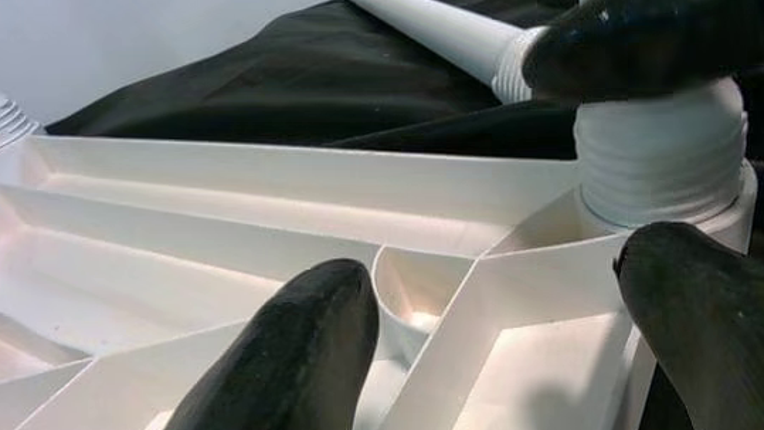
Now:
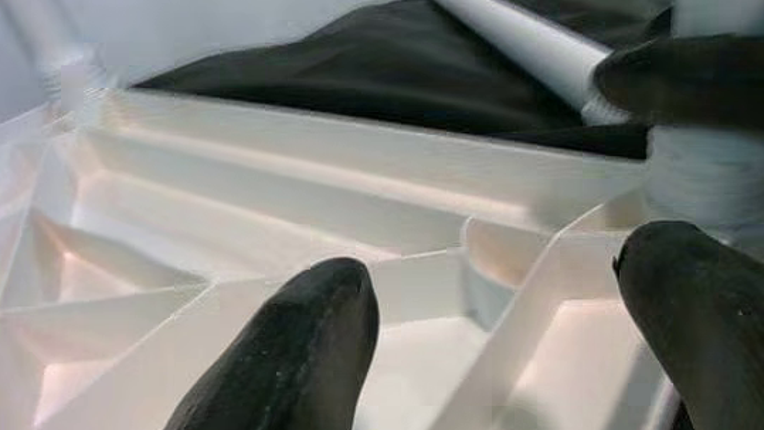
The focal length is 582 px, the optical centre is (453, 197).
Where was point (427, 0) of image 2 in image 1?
[344, 2]
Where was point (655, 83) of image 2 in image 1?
moved
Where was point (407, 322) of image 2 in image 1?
hidden
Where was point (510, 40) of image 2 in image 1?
[423, 29]
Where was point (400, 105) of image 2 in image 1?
[317, 110]
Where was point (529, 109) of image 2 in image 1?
[446, 96]
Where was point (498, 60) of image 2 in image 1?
[414, 51]
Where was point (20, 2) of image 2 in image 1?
out of view
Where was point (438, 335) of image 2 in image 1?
hidden
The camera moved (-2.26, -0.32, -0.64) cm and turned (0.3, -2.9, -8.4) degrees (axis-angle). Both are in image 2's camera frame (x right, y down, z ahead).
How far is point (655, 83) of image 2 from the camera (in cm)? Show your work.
In image 1: it moved, so can't triangulate
Estimated depth ≈ 16.9 cm
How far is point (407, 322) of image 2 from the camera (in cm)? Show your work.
In image 1: hidden, so can't triangulate
Estimated depth ≈ 21.6 cm
